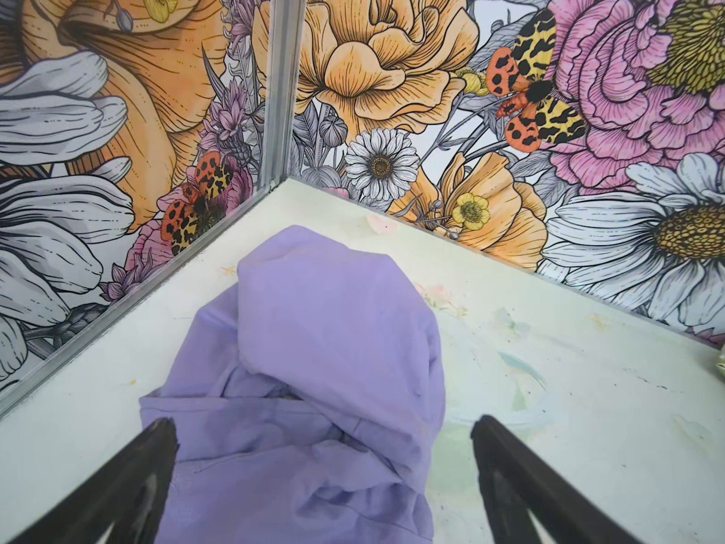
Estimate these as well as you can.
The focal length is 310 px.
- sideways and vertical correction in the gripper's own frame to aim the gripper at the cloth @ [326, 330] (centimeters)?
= right by 0.2, down by 6.7
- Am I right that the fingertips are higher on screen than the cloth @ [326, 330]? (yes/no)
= no
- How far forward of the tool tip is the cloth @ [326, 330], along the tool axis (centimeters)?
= 13.5
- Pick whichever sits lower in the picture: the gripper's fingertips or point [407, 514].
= point [407, 514]
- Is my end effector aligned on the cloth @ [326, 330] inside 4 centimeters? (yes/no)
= no
